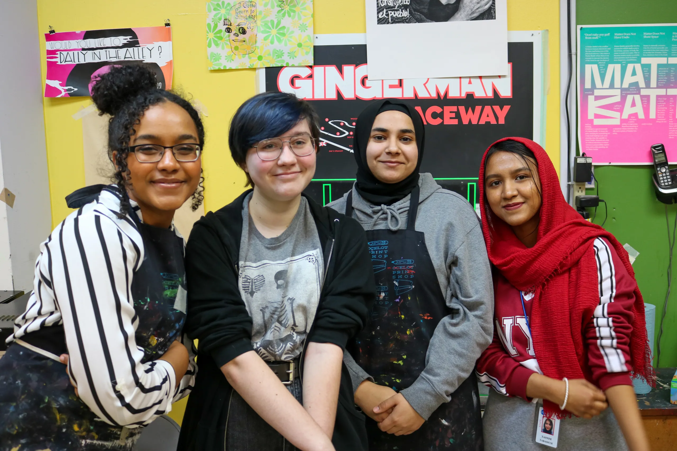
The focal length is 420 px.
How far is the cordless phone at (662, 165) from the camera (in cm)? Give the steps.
Edges: (656, 143), (665, 186)
Actual size parallel to the image plane ≈ 20.7 cm
Apparent size = √((665 − 656)² + (186 − 143)²) = 44 px
Distance from the camera = focal length × actual size ÷ apparent size = 420 × 20.7 ÷ 44 = 197.6 cm
